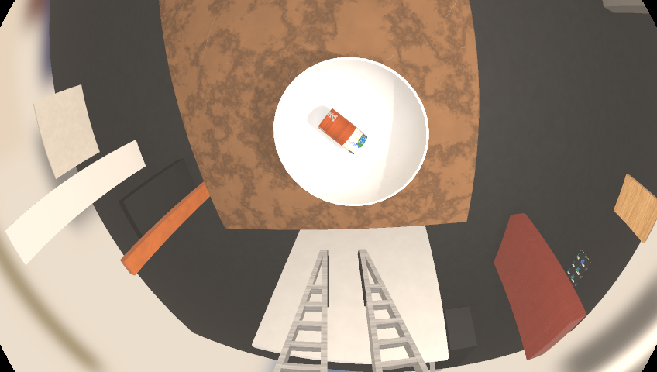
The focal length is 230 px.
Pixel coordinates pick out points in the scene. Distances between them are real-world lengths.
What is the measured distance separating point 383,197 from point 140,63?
6.514 ft

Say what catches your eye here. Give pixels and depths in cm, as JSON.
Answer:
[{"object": "bowl", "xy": [366, 108], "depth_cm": 29.6}, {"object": "battery", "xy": [342, 132], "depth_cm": 28.5}]

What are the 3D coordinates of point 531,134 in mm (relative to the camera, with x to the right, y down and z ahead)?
(1220, -309, 949)

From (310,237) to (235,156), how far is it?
23.68 inches

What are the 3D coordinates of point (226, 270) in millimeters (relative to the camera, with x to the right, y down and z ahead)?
(-1059, 874, 2086)

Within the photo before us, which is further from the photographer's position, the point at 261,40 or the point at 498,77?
the point at 498,77

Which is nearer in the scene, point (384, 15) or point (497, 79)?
point (384, 15)

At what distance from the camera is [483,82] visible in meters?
0.90

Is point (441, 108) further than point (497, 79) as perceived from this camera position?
No

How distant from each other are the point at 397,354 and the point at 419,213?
1.223ft

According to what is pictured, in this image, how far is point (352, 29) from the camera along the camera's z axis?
0.25 meters

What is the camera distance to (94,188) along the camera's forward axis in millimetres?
1075

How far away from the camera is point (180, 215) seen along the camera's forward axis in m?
1.24

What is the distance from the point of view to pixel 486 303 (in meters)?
1.72

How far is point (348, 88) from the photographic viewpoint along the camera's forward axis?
0.28 metres

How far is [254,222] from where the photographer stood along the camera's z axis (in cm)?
44.5

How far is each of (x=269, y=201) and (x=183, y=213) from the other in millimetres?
1206

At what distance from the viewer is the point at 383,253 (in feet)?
2.49
